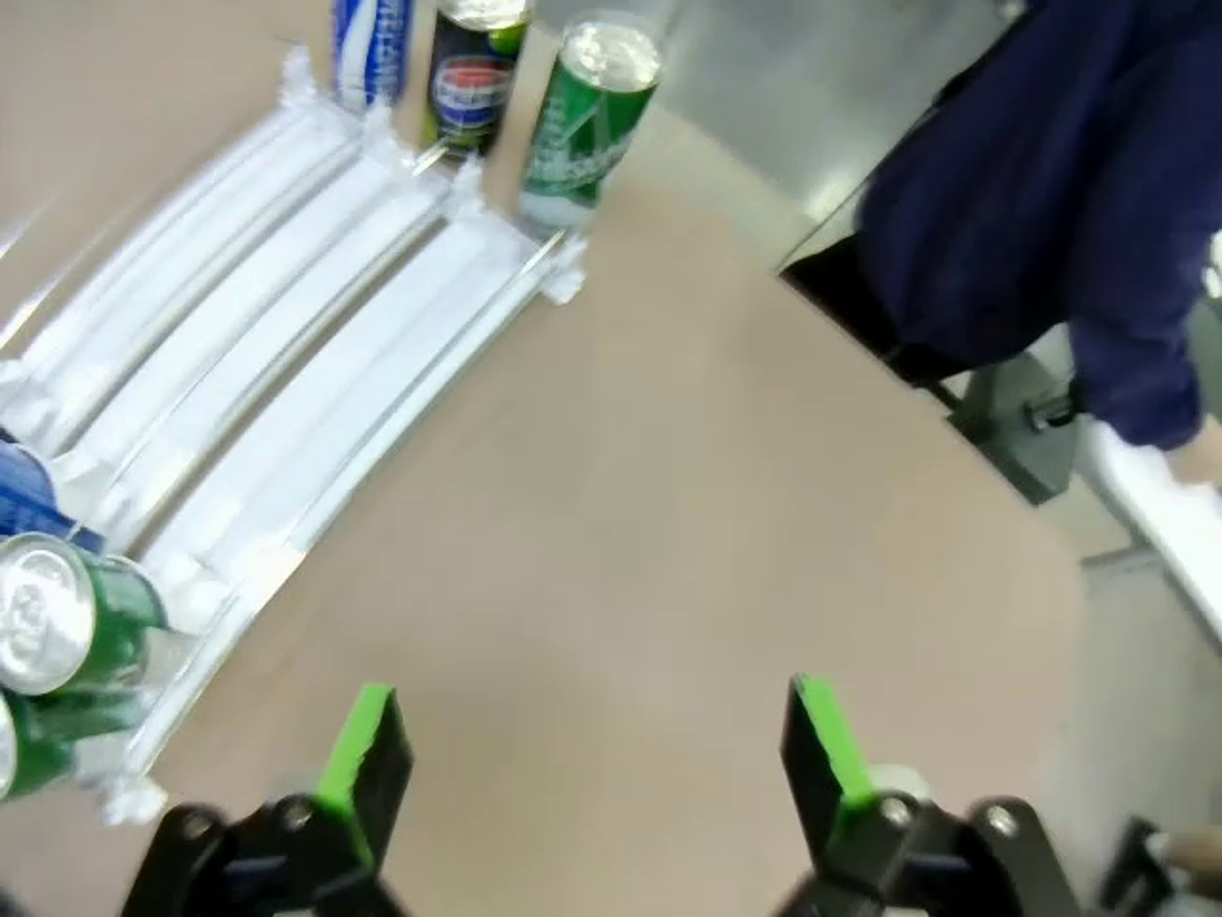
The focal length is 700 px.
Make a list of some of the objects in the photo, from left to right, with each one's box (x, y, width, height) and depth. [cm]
1. green soda can: [0, 533, 166, 162], 16.6 cm
2. blue soda can: [0, 441, 105, 113], 20.4 cm
3. white can rack: [0, 50, 584, 771], 31.9 cm
4. blue soda can: [332, 0, 80, 111], 33.1 cm
5. green soda can: [424, 0, 109, 155], 30.4 cm
6. green soda can: [519, 11, 144, 218], 28.3 cm

